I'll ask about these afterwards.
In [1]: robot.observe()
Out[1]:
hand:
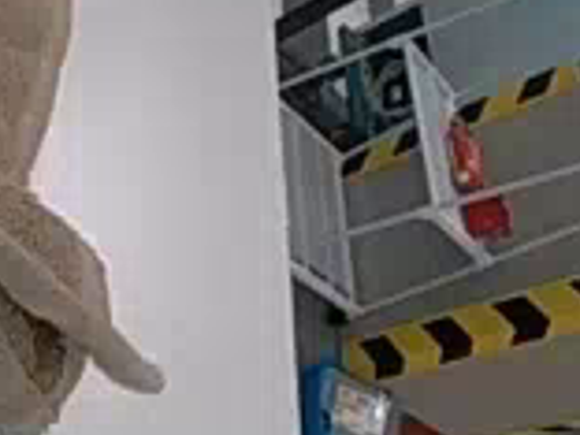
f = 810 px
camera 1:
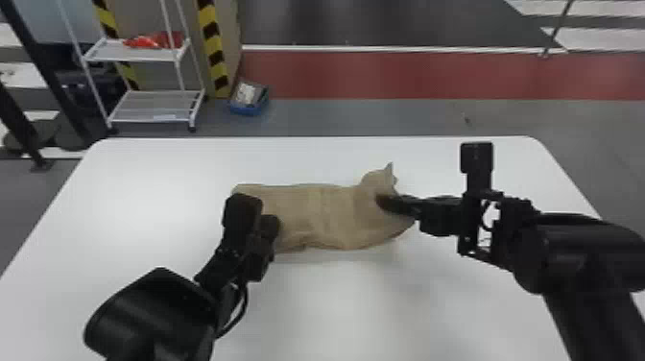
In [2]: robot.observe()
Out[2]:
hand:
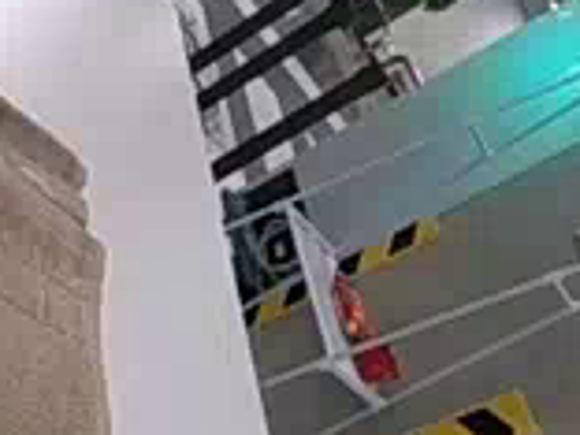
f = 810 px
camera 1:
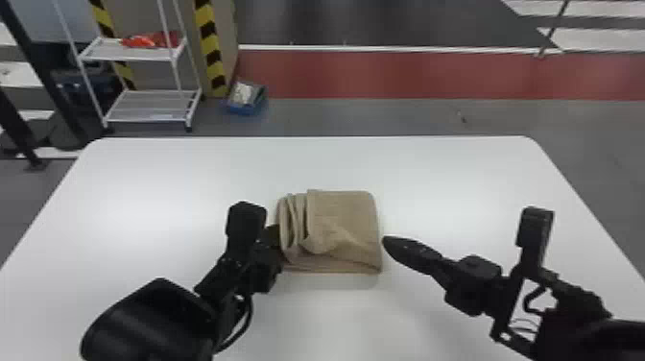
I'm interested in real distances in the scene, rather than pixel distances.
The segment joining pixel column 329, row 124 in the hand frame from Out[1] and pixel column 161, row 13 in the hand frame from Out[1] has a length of 2.3 m.
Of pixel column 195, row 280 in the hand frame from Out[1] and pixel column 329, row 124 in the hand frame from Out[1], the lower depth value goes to pixel column 195, row 280 in the hand frame from Out[1].
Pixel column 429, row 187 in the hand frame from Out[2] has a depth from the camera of 2.6 m.
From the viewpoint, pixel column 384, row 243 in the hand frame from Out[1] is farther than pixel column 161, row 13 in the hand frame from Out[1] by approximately 1.9 m.
